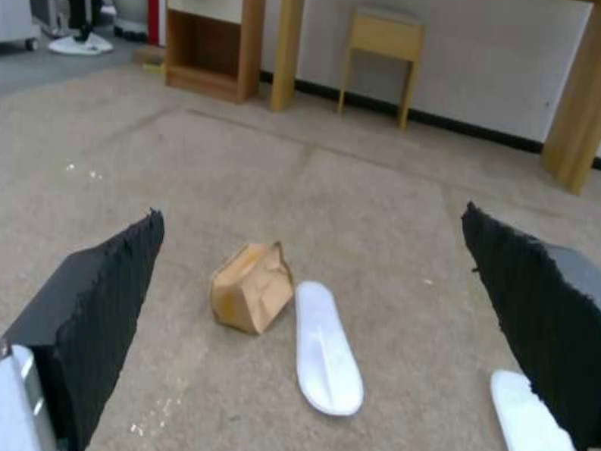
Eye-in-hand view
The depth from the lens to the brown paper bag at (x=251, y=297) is 26.0 inches.
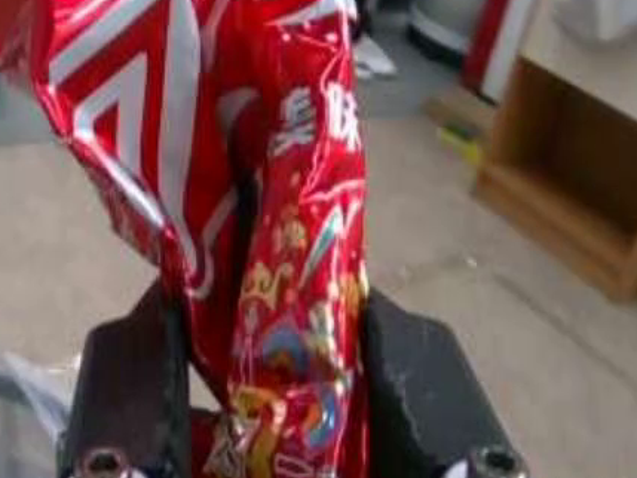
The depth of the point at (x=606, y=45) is 63.9 inches.
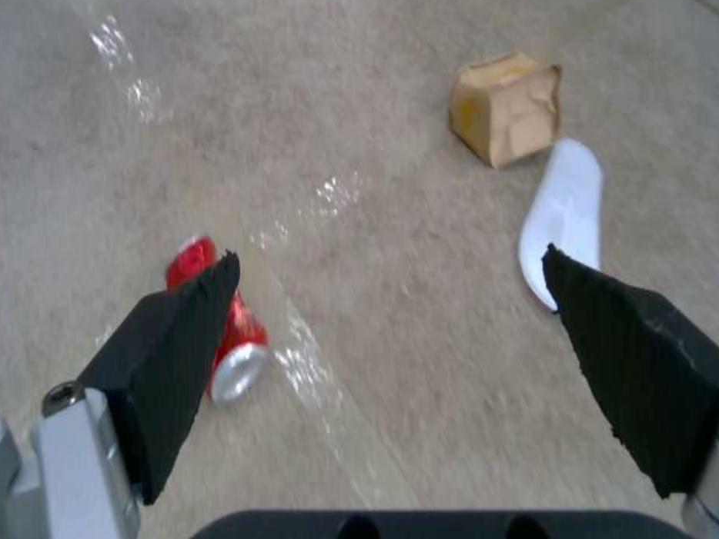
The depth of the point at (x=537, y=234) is 19.3 inches.
